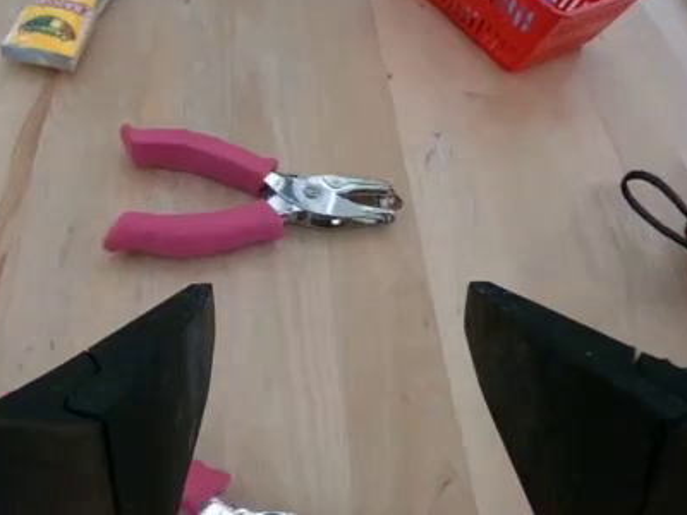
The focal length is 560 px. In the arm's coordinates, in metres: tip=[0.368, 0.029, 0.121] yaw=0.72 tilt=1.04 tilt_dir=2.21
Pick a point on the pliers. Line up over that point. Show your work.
Pliers: at (330, 203)
Where the gripper would land: (270, 466)
Error right in the picture ~ 0.023 m
Error up in the picture ~ 0.109 m
Picture right, in the arm's axes = (cos(yaw), sin(yaw)) = (cos(0.72), sin(0.72)) = (0.752, 0.659)
Picture up, in the arm's axes = (-sin(yaw), cos(yaw)) = (-0.659, 0.752)
Move = error right * picture right + error up * picture up = 0.023 * (0.752, 0.659) + 0.109 * (-0.659, 0.752) = (-0.055, 0.097) m
Goal = tip + move = (0.368, 0.029) + (-0.055, 0.097) = (0.313, 0.126) m
Distance to move = sqrt((-0.055)**2 + 0.097**2) = 0.112 m
Already lined up (within 0.02 m)? 0.112 >= 0.02, so no
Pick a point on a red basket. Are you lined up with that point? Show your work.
Red basket: at (526, 26)
Where the gripper would land: (270, 466)
Error right in the picture ~ 0.143 m
Error up in the picture ~ 0.242 m
Picture right, in the arm's axes = (cos(yaw), sin(yaw)) = (cos(0.72), sin(0.72)) = (0.752, 0.659)
Picture up, in the arm's axes = (-sin(yaw), cos(yaw)) = (-0.659, 0.752)
Move = error right * picture right + error up * picture up = 0.143 * (0.752, 0.659) + 0.242 * (-0.659, 0.752) = (-0.052, 0.276) m
Goal = tip + move = (0.368, 0.029) + (-0.052, 0.276) = (0.316, 0.305) m
Distance to move = sqrt((-0.052)**2 + 0.276**2) = 0.281 m
Lined up (within 0.02 m)? 0.281 >= 0.02, so no
